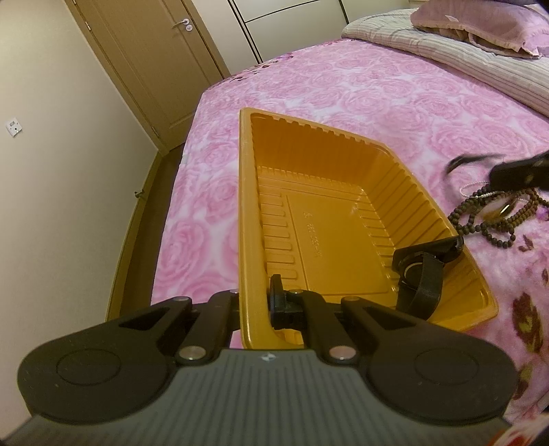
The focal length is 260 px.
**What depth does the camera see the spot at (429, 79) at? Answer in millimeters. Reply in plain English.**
499 millimeters from the camera.

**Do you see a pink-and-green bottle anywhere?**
no

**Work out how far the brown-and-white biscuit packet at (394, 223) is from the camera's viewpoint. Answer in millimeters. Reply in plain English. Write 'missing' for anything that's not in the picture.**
missing

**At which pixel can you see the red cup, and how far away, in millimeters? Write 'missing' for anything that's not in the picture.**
missing

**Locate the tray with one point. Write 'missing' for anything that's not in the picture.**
(247, 213)

